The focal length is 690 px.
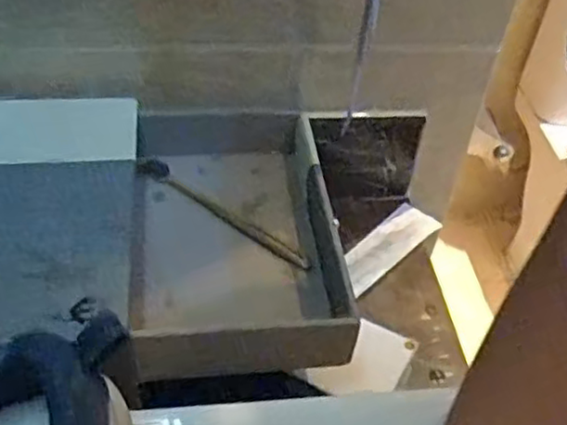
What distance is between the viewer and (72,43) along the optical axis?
0.585 meters

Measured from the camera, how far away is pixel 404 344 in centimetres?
57.8

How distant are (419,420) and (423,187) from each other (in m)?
0.361

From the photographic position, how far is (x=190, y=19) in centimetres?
56.6

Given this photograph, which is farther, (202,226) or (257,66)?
(257,66)

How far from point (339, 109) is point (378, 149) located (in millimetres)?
73

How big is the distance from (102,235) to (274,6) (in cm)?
24.3

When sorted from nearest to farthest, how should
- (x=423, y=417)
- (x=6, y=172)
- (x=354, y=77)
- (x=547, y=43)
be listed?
(x=423, y=417) < (x=6, y=172) < (x=354, y=77) < (x=547, y=43)

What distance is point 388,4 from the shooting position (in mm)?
557

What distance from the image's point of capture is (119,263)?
48.5 cm

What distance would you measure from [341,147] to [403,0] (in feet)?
0.504

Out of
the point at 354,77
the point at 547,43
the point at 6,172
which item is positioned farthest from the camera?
the point at 547,43

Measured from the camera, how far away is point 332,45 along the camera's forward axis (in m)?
0.604

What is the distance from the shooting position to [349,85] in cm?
61.5

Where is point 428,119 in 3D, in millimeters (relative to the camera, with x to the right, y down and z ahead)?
(143, -92, 674)

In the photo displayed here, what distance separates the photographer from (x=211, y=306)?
1.691 feet

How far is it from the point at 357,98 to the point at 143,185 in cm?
20.7

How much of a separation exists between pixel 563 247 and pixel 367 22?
28.5 centimetres

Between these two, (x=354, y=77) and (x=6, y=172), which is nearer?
(x=6, y=172)

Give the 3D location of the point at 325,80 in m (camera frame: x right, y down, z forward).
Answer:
(0.038, -0.119, 0.617)

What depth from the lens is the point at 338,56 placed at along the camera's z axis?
0.605m

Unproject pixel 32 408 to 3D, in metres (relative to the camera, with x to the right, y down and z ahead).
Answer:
(-0.129, 0.101, 0.357)

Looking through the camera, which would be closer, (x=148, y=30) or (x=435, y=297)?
(x=148, y=30)
